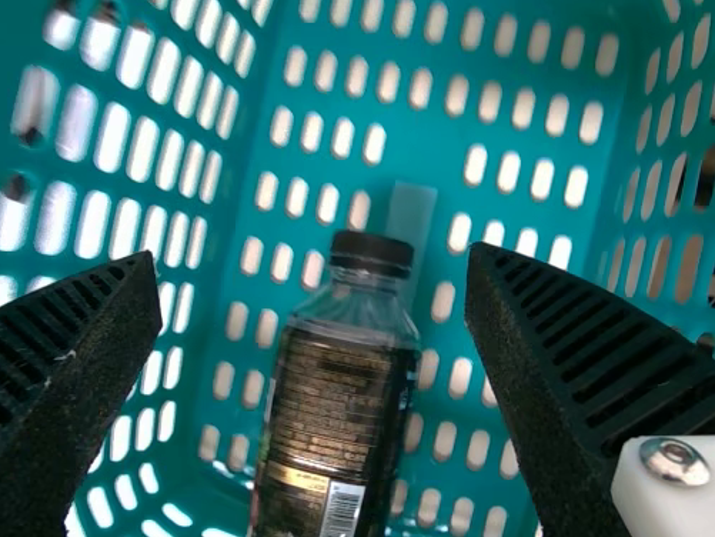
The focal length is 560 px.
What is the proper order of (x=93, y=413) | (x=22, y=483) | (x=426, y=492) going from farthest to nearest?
(x=426, y=492)
(x=93, y=413)
(x=22, y=483)

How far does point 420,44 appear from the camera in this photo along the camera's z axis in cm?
29.7

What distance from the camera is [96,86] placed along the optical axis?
0.662ft

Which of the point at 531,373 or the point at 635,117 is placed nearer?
the point at 531,373

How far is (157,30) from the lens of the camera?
0.22 metres

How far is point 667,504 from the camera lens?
0.06m

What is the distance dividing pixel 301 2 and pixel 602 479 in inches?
11.58

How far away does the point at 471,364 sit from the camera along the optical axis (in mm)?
296

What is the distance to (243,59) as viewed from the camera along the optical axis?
288 mm

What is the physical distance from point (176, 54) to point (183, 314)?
0.13 meters

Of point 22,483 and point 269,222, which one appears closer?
point 22,483

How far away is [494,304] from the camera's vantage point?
0.378 ft

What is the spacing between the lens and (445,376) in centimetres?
29.7

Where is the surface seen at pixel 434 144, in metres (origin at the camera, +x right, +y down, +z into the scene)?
(0.041, -0.066, 0.297)

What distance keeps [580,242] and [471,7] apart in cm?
13.6

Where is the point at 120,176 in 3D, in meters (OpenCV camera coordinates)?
(-0.097, -0.038, 0.224)

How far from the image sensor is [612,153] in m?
0.29

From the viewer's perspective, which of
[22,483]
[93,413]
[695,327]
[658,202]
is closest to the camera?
[22,483]

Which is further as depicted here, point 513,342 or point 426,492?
point 426,492

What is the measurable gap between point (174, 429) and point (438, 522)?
15.2 centimetres

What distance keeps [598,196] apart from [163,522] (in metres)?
0.28

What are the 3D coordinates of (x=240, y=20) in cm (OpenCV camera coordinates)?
(-5.9, -12.5, 27.8)

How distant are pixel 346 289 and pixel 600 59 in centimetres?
17.8
